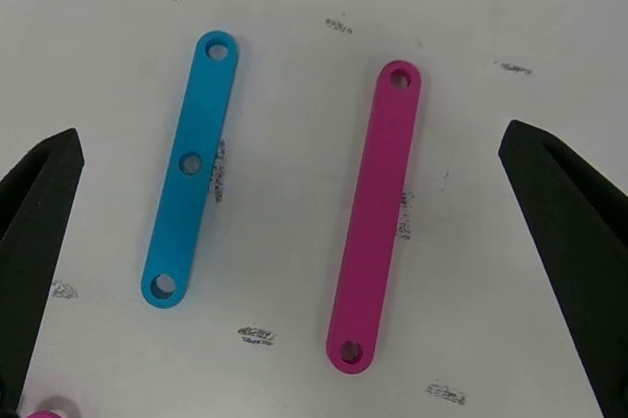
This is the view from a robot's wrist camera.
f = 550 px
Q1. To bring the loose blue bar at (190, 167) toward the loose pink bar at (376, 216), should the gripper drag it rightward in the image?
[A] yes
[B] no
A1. [A]

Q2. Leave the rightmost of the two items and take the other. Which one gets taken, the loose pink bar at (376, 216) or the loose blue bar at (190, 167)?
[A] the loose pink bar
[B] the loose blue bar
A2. [B]

